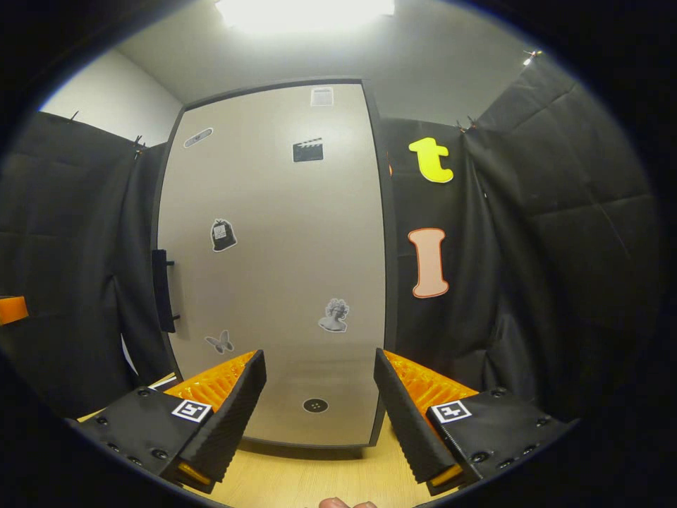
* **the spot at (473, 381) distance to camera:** 63.2 cm
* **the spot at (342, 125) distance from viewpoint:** 25.4 cm
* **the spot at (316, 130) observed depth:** 25.5 cm
